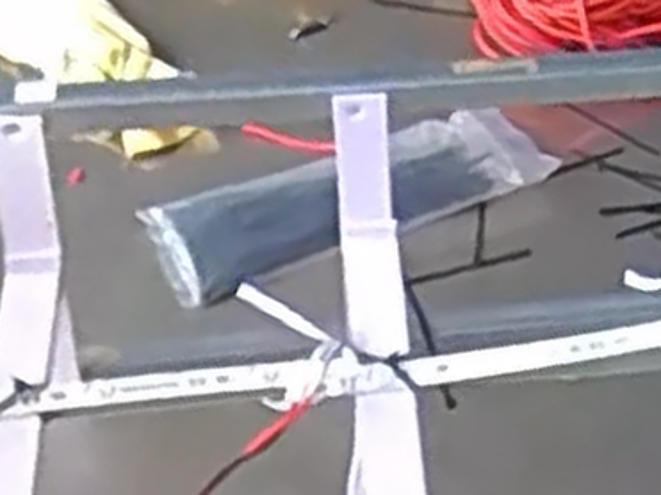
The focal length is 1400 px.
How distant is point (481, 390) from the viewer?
0.807 metres

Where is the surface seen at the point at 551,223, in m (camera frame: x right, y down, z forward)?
(0.155, -0.016, 0.984)

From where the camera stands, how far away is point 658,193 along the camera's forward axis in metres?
0.995

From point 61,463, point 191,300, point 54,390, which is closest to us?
point 54,390

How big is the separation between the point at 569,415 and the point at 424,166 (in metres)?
0.269

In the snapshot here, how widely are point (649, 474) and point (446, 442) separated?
118 millimetres

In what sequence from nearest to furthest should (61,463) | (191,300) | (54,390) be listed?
(54,390) < (61,463) < (191,300)

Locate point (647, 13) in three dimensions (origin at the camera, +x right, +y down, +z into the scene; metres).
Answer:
(0.254, -0.188, 1.100)

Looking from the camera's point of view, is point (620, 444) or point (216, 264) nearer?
point (620, 444)

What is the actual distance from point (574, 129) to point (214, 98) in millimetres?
414

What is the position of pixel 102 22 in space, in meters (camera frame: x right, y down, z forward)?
(-0.181, -0.182, 1.158)

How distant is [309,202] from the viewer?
0.977 meters

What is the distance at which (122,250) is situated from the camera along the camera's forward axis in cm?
97.6

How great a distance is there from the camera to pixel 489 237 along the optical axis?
3.216 ft

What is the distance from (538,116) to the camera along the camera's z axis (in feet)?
3.523

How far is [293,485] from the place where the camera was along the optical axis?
0.834 metres

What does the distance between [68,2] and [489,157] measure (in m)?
0.412

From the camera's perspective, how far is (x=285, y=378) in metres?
0.725

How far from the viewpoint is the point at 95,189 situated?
1.018m

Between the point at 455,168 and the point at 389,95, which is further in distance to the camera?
the point at 455,168

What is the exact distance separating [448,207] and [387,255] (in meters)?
0.193

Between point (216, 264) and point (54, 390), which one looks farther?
point (216, 264)

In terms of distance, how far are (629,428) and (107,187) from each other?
0.424m
